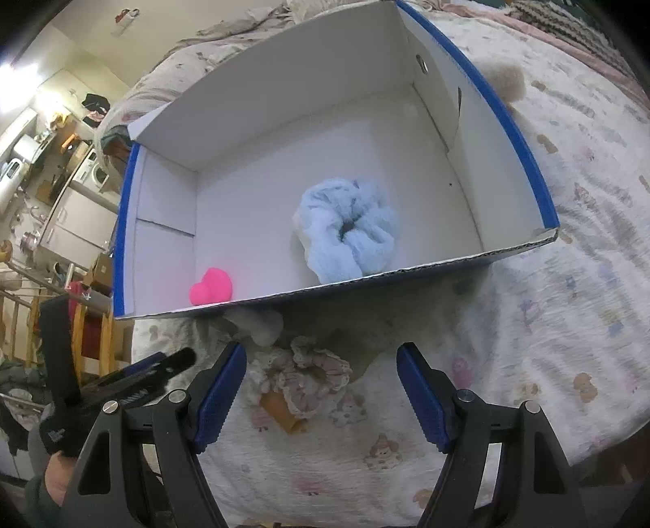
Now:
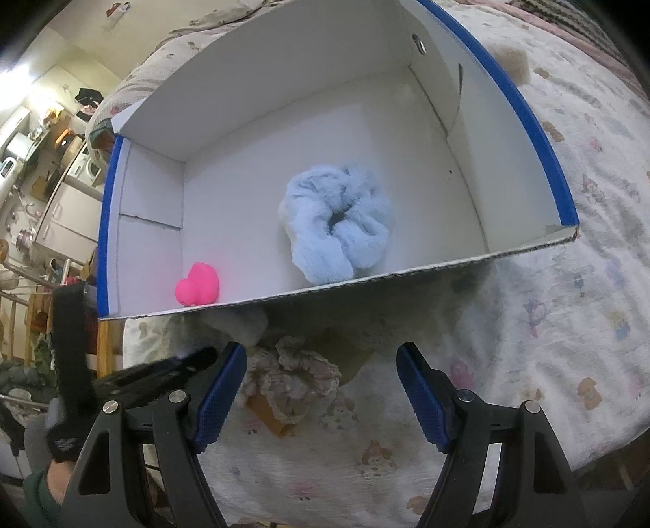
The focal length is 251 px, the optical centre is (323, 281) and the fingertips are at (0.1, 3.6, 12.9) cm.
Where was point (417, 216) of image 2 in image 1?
[419, 225]
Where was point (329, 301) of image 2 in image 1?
[338, 304]
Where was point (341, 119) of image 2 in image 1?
[350, 134]
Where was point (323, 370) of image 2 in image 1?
[335, 366]
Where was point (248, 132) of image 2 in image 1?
[261, 145]
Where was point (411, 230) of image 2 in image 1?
[414, 238]
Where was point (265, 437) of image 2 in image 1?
[275, 434]
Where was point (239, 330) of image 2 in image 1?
[259, 330]
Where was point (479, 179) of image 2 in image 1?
[476, 190]
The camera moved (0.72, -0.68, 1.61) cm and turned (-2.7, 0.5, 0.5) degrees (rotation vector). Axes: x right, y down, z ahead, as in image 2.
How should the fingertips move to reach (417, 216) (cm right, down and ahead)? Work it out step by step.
Match in image 1: (419, 225)
Lens distortion: small
Corrected for the turn = (419, 225) rotated by (2.7, -0.5, -0.5) degrees = (417, 212)
Parallax in y = 212 - 216 = -4 px, too small to triangulate
Depth by eye ~ 18.4 cm
Right of the camera ~ 7.4 cm
Down from the camera ~ -5.2 cm
From the fingertips = (right, down, depth) - fingertips = (7.4, -5.2, 18.4) - (0.1, 3.6, 12.9) = (7.3, -8.8, 5.5) cm
Is that point where the fingertips would close? no
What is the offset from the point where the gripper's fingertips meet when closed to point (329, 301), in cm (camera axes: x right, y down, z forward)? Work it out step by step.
Match in image 1: (338, 304)
Lens distortion: small
Corrected for the turn = (338, 304) rotated by (2.7, -0.5, -0.5) degrees = (336, 292)
Parallax in y = 292 - 301 = -9 px, too small to triangulate
Depth by eye ~ 20.1 cm
Right of the camera = (x - centre x) * depth / focal length = (329 - 323) * 20.1 / 251 = 0.5 cm
Down from the camera = (y - centre y) * depth / focal length = (301 - 281) * 20.1 / 251 = 1.6 cm
From the fingertips = (right, down, depth) - fingertips = (0.5, 1.6, 20.1) - (0.1, 3.6, 12.9) = (0.4, -2.0, 7.2) cm
Is that point where the fingertips would close? no
